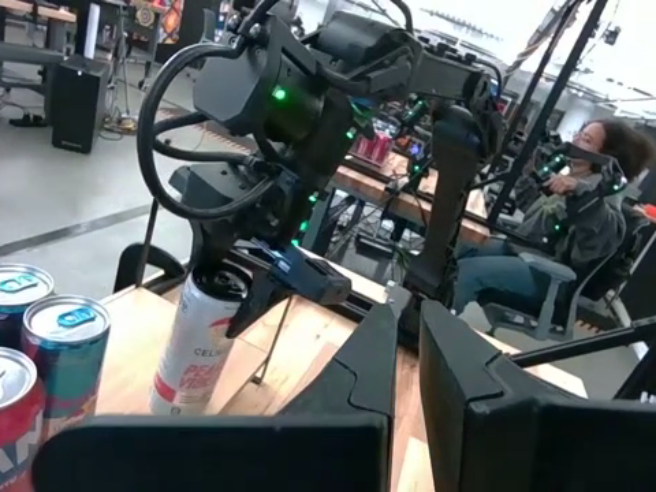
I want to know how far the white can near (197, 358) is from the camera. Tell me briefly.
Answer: 0.39 m, roughly.
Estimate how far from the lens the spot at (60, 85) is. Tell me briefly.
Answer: I'd say 3.35 m.
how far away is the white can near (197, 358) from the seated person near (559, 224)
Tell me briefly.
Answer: My estimate is 1.82 m.
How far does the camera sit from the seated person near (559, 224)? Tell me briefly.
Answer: 1.82 m or so.
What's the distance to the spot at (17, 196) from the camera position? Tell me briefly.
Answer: Depth: 2.65 m.
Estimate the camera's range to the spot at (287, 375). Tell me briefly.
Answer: That's 0.61 m.
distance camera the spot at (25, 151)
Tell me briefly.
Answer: 3.21 m from the camera.
